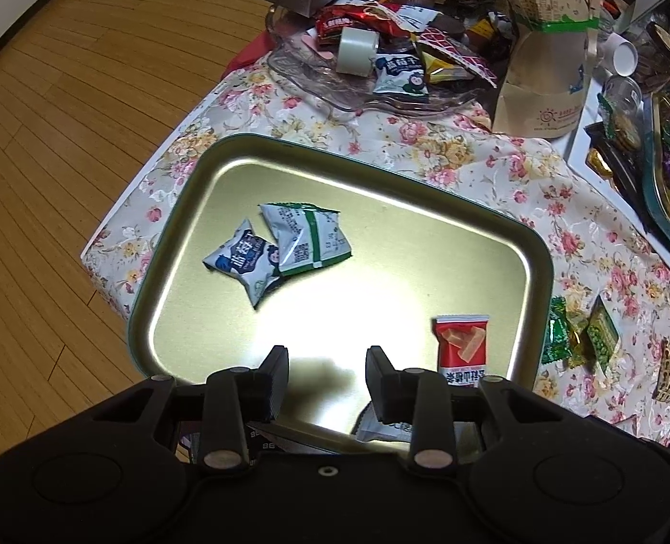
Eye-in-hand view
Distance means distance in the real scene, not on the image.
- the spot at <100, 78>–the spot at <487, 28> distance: 0.903 metres
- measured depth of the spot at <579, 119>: 0.322 metres
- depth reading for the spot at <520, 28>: 0.239 metres
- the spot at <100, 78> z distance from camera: 0.689 metres
